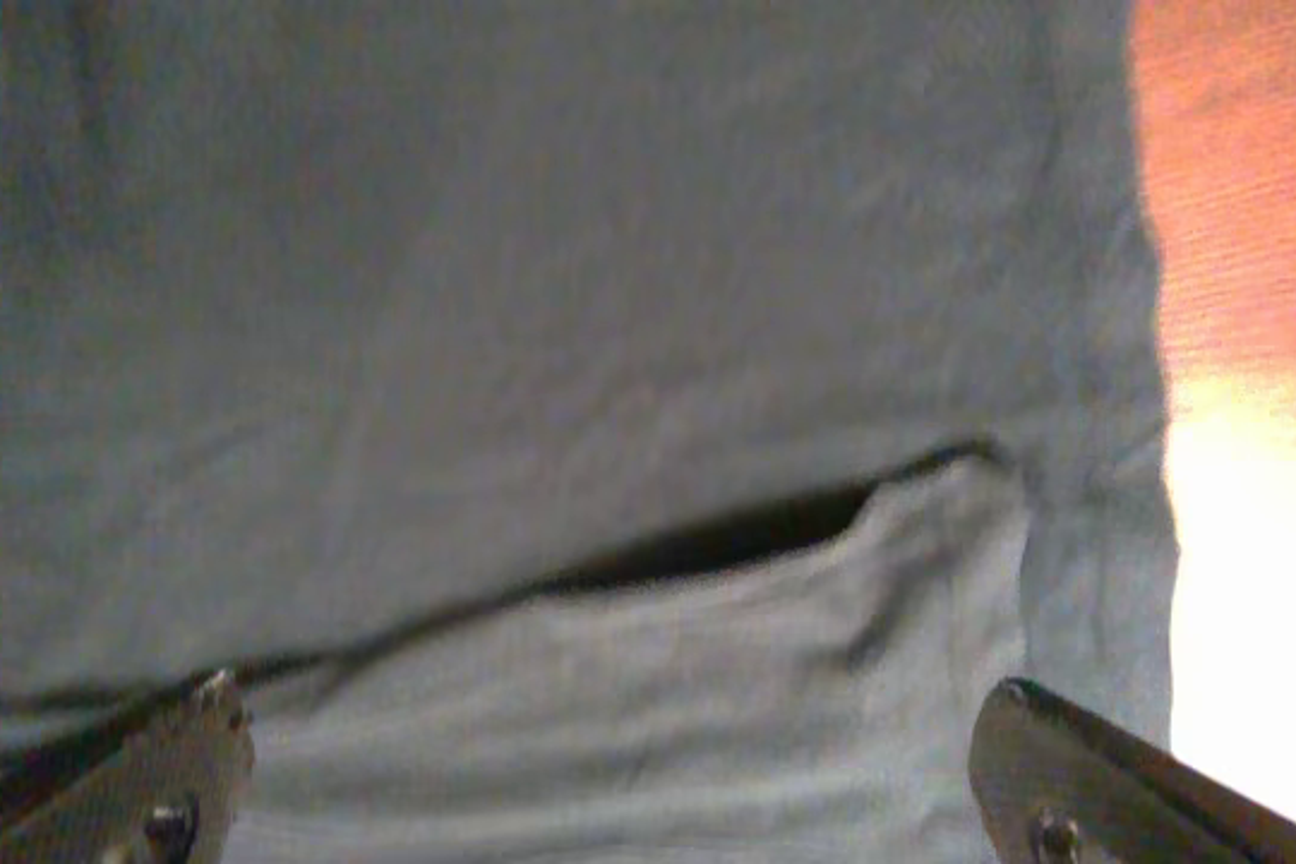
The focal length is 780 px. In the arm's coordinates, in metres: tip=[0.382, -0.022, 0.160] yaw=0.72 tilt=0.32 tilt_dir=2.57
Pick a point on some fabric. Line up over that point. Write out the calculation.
Fabric: at (385, 298)
Where the gripper would land: (658, 471)
Offset right in the image ≈ -0.093 m
Offset up in the image ≈ 0.058 m
Image right, in the arm's axes = (cos(yaw), sin(yaw)) = (cos(0.72), sin(0.72)) = (0.752, 0.659)
Image up, in the arm's axes = (-sin(yaw), cos(yaw)) = (-0.659, 0.752)
Move = offset right × image right + offset up × image up = -0.093 × (0.752, 0.659) + 0.058 × (-0.659, 0.752) = (-0.108, -0.018) m
Target = tip + move = (0.382, -0.022) + (-0.108, -0.018) = (0.274, -0.040) m
Length of the move = √((-0.108)² + (-0.018)²) = 0.109 m
Lined up to begin with (within 0.02 m)? 0.109 ≥ 0.02, so no
